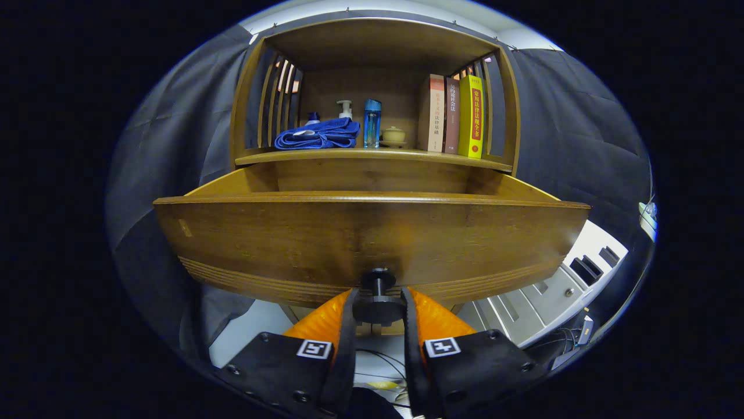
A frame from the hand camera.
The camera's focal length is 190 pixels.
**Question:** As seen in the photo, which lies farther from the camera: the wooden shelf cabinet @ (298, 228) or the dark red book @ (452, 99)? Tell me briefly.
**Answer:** the dark red book

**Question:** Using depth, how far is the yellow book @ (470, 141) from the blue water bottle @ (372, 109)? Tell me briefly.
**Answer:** It comes to 31.4cm.

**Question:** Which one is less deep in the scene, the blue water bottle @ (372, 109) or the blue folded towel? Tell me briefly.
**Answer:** The nearer one is the blue folded towel.

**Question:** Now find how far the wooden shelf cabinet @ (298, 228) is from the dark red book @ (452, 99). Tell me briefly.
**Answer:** Roughly 53.7cm.

